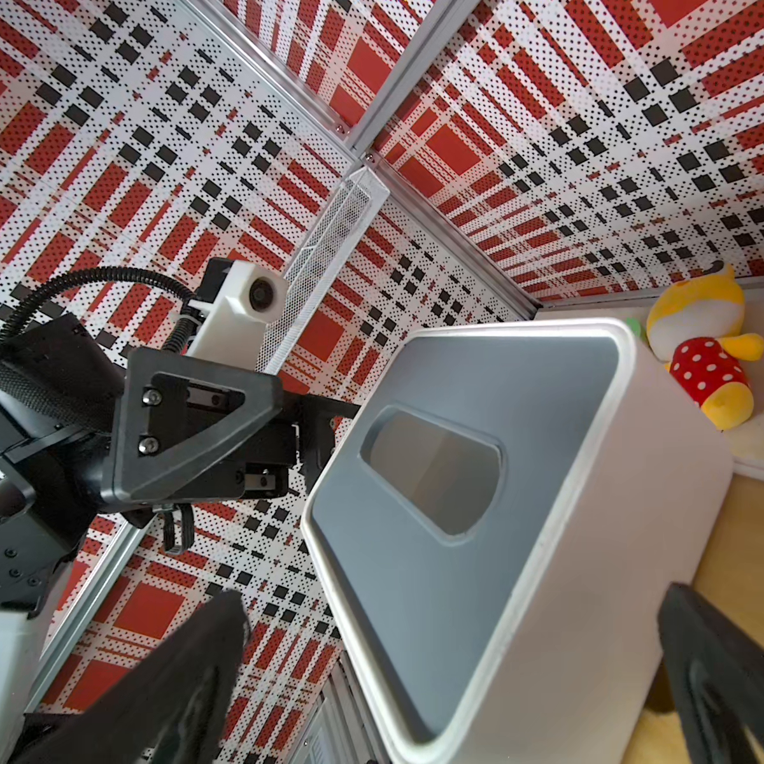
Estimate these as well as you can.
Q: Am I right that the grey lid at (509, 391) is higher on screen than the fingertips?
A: Yes
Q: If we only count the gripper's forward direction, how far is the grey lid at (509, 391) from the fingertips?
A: Around 6.8 centimeters
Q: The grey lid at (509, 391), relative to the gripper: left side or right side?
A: Right
